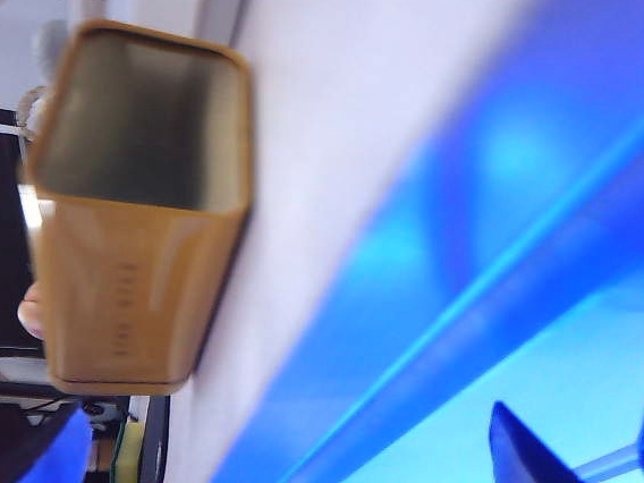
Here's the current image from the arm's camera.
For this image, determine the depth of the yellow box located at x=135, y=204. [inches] 5.5
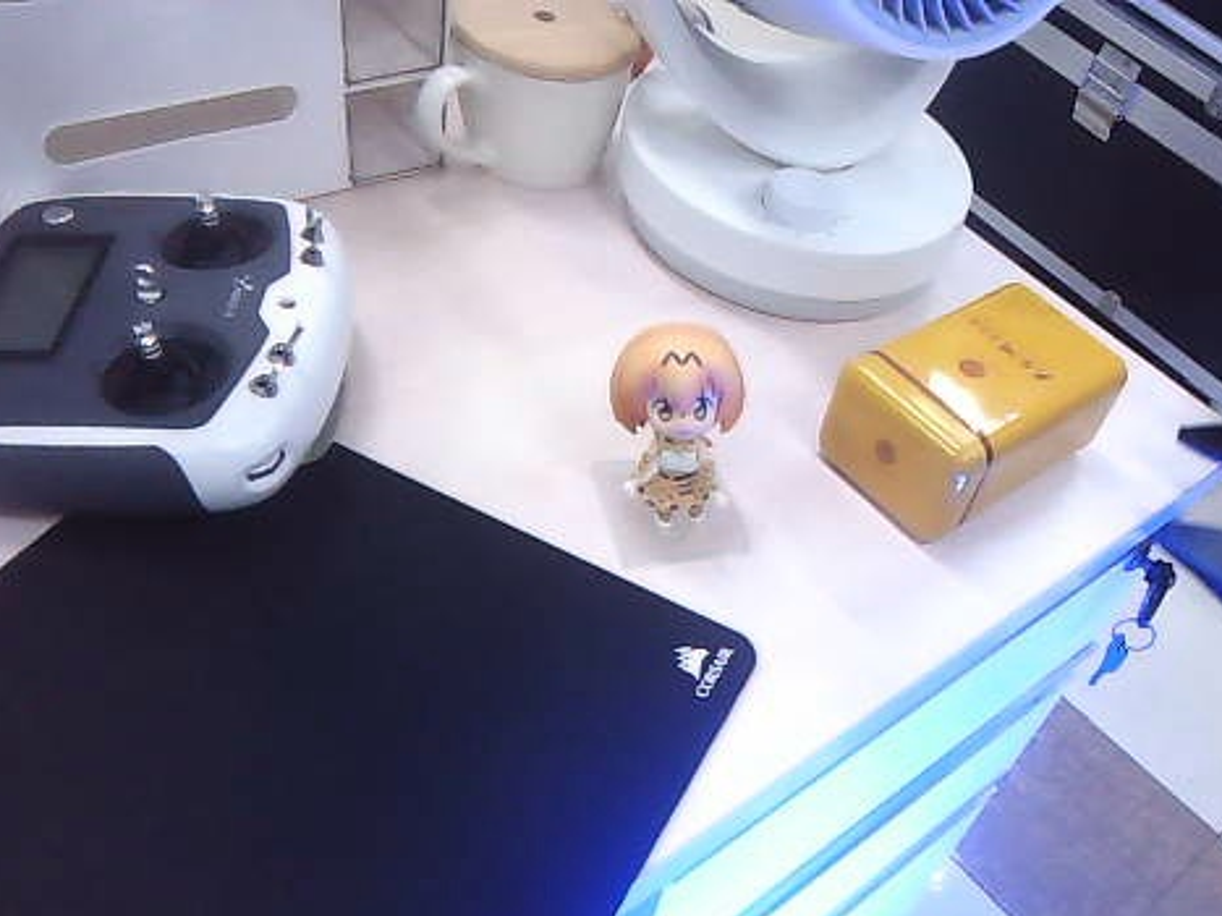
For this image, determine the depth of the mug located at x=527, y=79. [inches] 24.7
